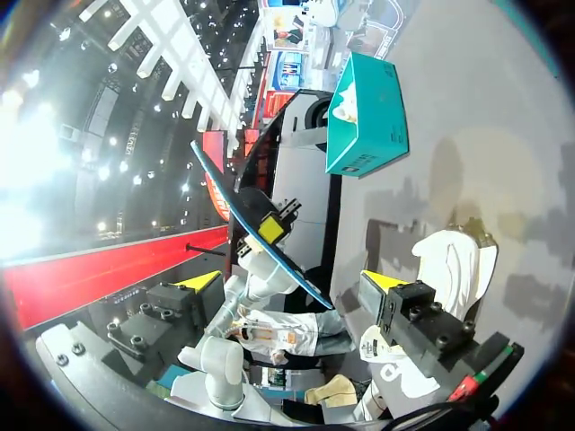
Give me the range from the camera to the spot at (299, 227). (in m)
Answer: It's roughly 2.672 m from the lens.
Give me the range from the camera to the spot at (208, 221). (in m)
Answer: It's roughly 7.006 m from the lens.
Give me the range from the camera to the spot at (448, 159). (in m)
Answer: It's roughly 0.246 m from the lens.
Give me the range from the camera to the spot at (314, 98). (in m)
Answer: It's roughly 2.757 m from the lens.
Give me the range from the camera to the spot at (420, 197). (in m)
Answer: It's roughly 0.339 m from the lens.
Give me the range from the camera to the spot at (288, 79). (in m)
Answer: It's roughly 6.139 m from the lens.
